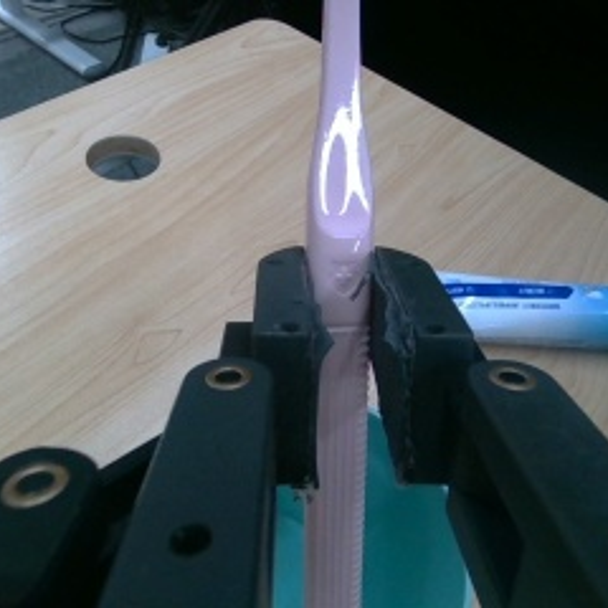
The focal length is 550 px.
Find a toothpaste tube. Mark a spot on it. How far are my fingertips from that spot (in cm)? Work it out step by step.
Where the fingertips would meet: pixel (354, 335), depth ≈ 11.2 cm
Toothpaste tube: pixel (523, 310), depth ≈ 31.0 cm
Ahead = object depth − fingertip depth = 31.0 − 11.2 = 19.8 cm
Right of the fingertips ≈ 11.5 cm
Down from the fingertips ≈ -0.2 cm
Straight-line distance = √(ahead² + right² + down²) = √(19.8² + 11.5² + (-0.2)²) = 22.9 cm
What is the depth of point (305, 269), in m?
0.102
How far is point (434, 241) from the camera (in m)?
0.374
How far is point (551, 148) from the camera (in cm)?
61.9
